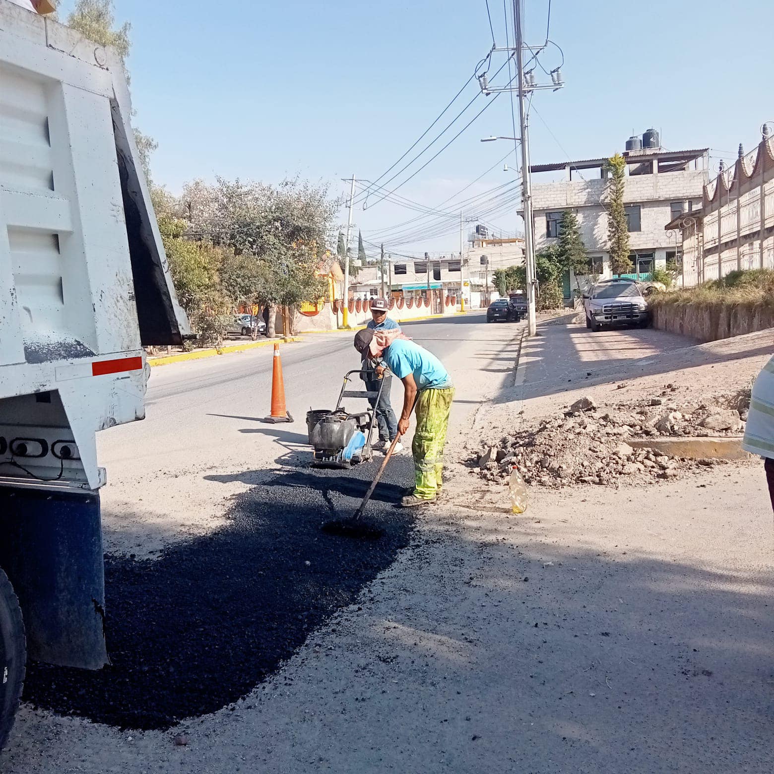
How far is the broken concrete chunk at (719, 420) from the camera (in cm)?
714.5
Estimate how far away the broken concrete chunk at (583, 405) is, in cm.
871.9
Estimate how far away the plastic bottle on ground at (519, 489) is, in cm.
634.0
